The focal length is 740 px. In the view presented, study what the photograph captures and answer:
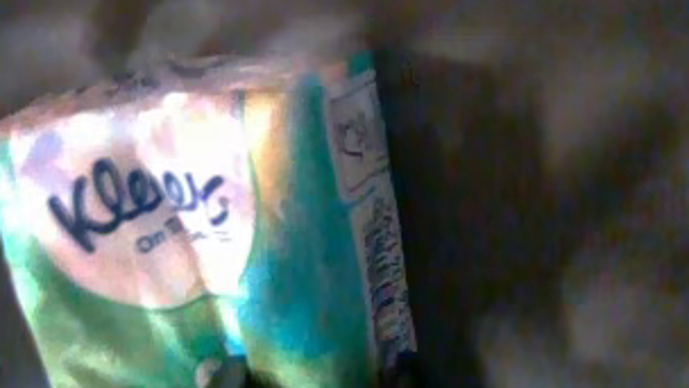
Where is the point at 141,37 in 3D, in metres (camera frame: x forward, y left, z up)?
(0.107, 0.030, 0.023)

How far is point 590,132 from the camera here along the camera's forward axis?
89 mm

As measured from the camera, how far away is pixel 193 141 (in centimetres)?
7.7

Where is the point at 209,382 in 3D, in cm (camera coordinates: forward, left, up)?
(8.6, 1.5, -2.1)

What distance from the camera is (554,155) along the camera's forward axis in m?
0.091

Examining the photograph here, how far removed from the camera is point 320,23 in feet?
0.321

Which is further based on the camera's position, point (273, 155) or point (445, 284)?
point (445, 284)

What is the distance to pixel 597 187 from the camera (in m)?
0.090

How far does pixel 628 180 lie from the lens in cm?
8.8

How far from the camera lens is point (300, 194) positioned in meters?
0.076

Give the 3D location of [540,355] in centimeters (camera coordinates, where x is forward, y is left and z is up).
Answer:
(9.9, -2.6, -2.1)

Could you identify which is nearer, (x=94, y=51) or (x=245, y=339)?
(x=245, y=339)

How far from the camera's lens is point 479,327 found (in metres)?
0.102

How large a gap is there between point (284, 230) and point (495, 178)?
0.032 m

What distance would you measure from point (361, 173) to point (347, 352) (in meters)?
0.020

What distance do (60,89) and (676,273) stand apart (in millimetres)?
91

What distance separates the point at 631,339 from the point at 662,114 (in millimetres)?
29

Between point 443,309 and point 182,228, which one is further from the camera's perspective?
point 443,309

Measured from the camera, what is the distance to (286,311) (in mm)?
79

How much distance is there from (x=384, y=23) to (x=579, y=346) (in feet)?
0.159

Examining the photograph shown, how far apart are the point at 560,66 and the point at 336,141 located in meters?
0.029
